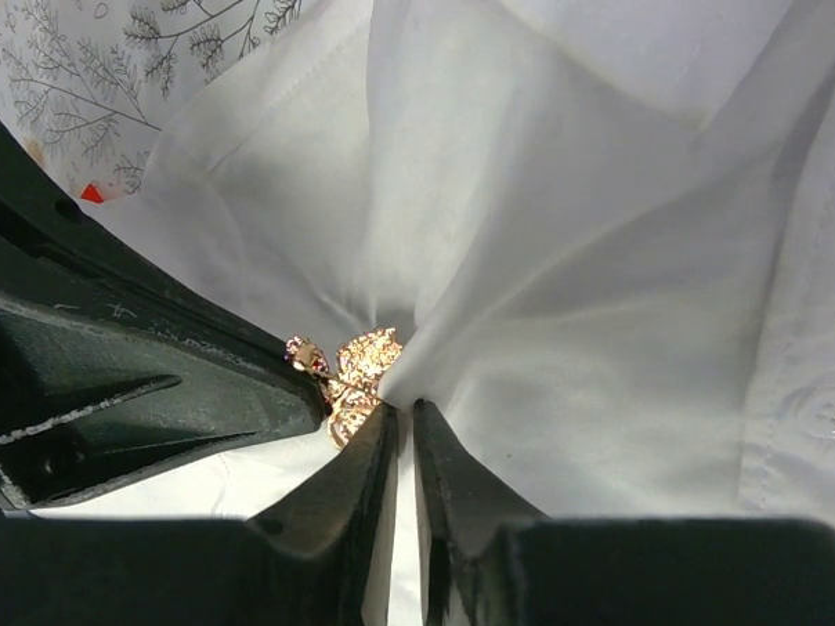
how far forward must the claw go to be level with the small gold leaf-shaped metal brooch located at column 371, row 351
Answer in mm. 14 millimeters more.
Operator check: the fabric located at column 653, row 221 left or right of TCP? Right for the fabric located at column 653, row 221.
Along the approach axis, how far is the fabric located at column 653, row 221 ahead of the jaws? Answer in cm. About 1.4 centimeters, forward only.
